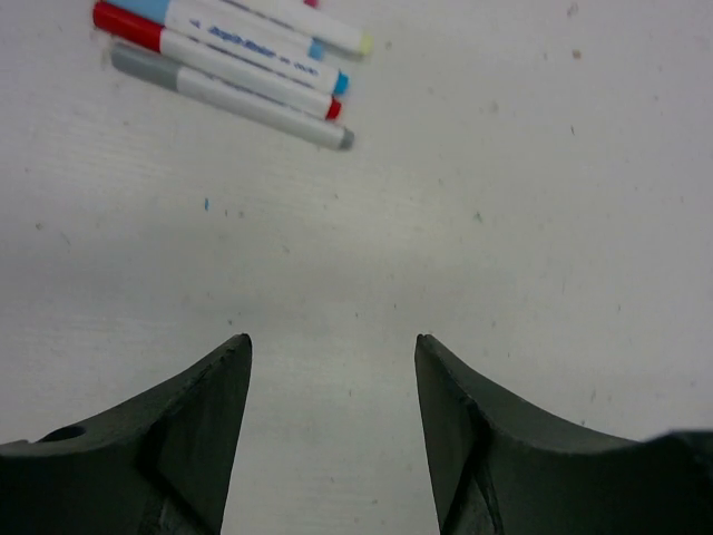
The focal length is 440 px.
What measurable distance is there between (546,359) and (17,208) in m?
0.316

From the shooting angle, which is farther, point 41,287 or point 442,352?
point 41,287

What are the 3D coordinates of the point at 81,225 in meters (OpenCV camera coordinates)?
(-0.139, -0.022, 0.213)

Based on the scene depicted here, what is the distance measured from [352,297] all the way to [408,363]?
5.6 centimetres

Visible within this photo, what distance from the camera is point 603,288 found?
30.2 centimetres

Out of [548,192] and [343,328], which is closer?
[343,328]

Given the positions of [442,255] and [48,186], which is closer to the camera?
[48,186]

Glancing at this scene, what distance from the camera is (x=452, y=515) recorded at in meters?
0.097

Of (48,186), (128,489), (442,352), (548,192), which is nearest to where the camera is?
(128,489)

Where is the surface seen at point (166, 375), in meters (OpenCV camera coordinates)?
(-0.105, 0.055, 0.230)

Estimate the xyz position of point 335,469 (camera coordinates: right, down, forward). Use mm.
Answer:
(-17, 120, 261)

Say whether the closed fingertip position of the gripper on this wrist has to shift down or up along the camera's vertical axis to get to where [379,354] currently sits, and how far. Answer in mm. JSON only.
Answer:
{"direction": "down", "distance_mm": 26}

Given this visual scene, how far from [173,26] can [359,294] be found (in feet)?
0.545

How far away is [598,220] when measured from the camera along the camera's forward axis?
0.969 feet

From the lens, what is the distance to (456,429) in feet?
0.309

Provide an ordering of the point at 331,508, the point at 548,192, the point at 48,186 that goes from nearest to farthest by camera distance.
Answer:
the point at 48,186, the point at 331,508, the point at 548,192

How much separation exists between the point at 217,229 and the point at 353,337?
98 mm

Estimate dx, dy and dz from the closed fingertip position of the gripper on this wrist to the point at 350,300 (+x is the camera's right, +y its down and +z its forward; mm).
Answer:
(0, -7, 105)

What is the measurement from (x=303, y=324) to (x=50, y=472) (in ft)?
0.655

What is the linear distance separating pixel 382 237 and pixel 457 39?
12.7 cm

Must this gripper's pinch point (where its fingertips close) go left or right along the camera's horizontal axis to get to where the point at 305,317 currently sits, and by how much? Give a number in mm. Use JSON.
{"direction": "left", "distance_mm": 25}

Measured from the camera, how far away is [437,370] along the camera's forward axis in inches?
4.44

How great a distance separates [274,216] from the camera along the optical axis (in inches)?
9.36

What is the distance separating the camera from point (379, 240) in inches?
10.03

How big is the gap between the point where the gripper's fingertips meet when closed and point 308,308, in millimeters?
102

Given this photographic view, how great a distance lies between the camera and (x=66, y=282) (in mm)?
213

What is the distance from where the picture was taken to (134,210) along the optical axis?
219mm
